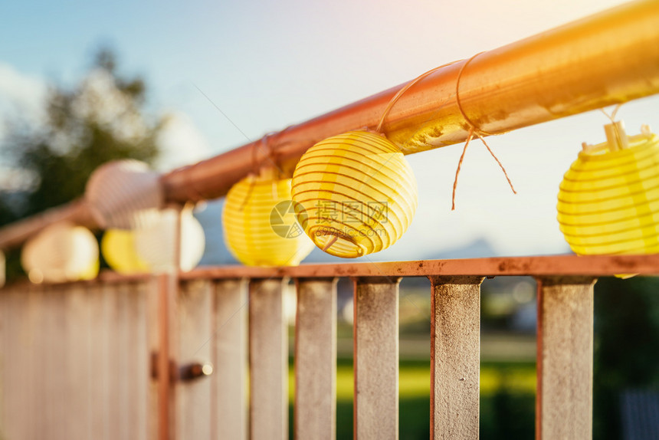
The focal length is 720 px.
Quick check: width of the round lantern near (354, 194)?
About 65 millimetres.
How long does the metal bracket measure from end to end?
51 millimetres.
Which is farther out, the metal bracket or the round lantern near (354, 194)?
The metal bracket is further away.
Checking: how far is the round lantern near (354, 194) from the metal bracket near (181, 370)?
I get 291 millimetres.
